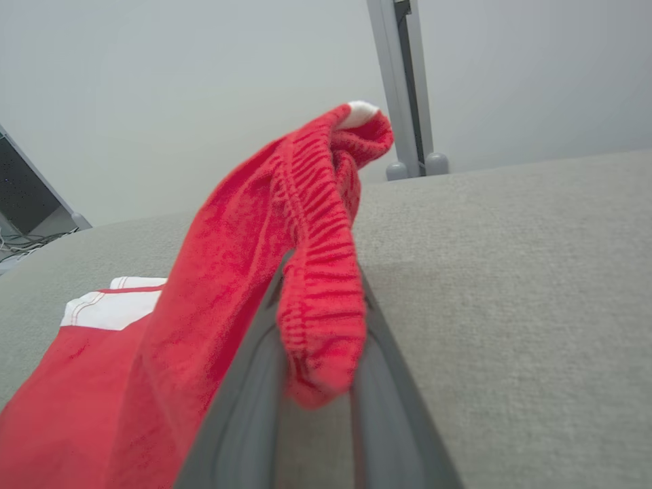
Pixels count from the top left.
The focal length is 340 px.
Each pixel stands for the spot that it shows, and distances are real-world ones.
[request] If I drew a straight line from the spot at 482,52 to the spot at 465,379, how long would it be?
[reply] My estimate is 50.3 centimeters.
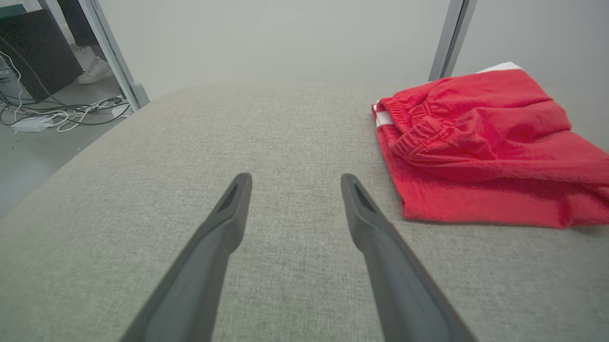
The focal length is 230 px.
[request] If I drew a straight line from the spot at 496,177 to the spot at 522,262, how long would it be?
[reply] My estimate is 5.7 centimeters.
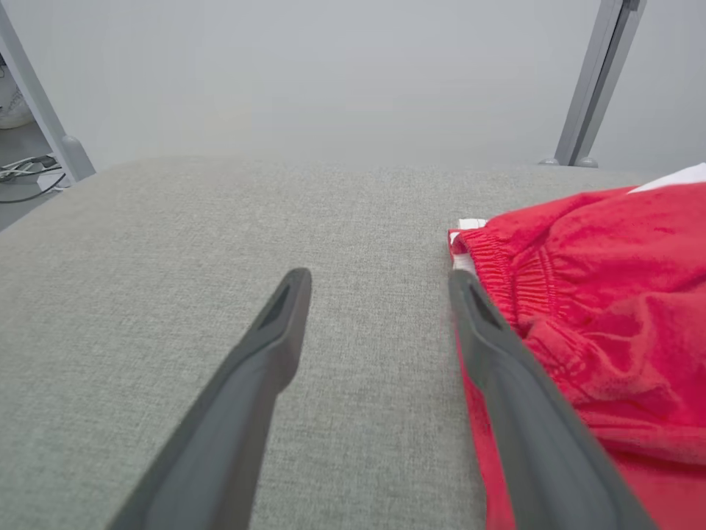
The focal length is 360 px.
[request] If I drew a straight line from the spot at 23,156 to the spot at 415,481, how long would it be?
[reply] My estimate is 173.3 centimeters.
